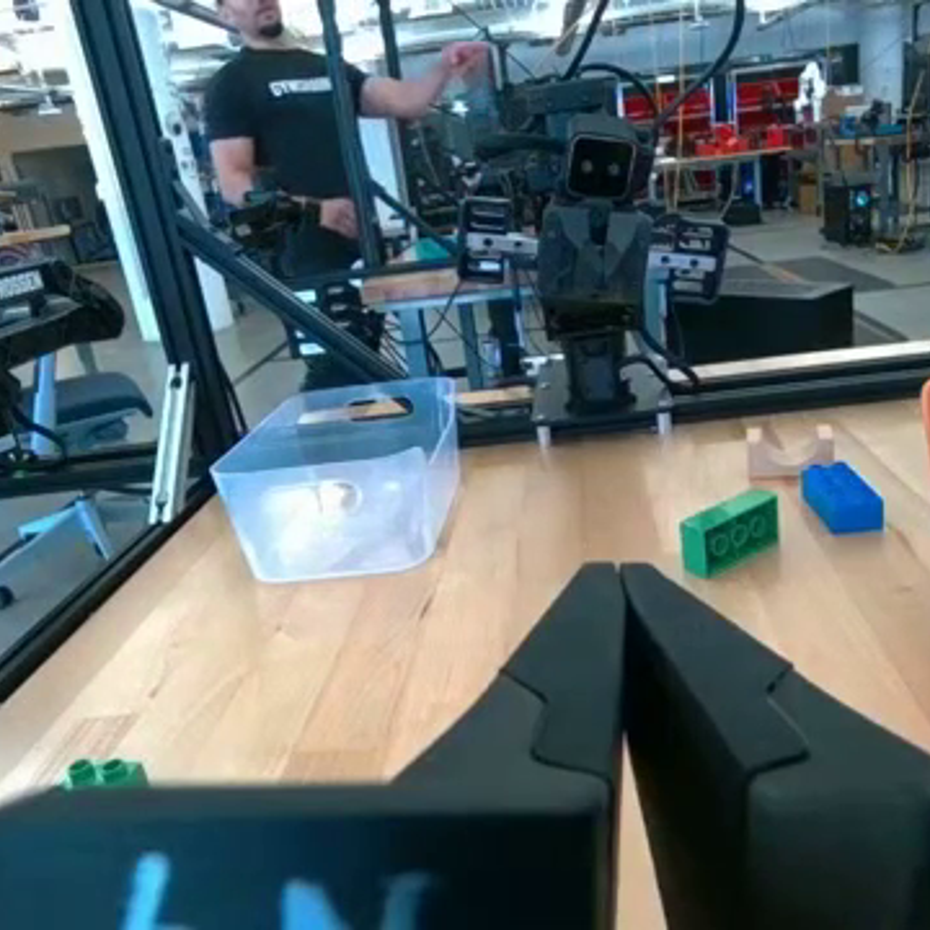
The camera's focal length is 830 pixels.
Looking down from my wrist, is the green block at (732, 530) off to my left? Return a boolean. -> False
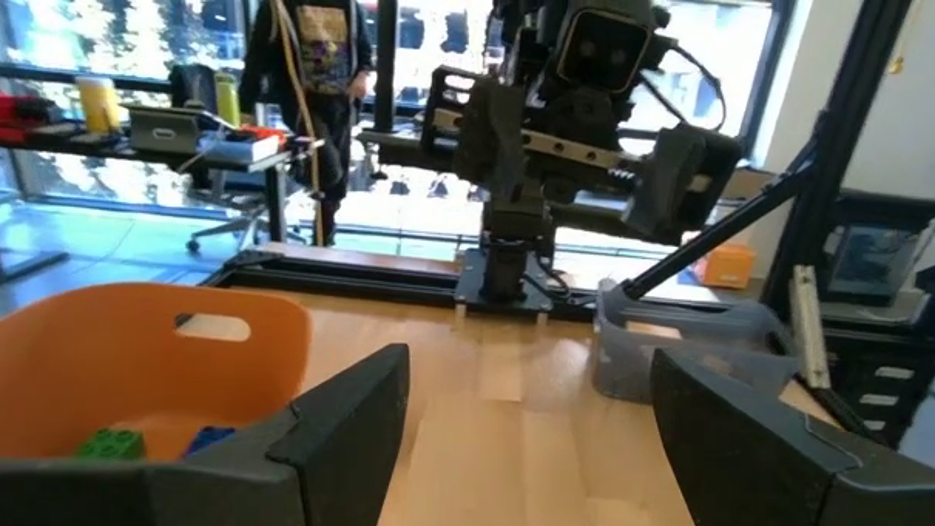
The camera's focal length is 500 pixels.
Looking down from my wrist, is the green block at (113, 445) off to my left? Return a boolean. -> True
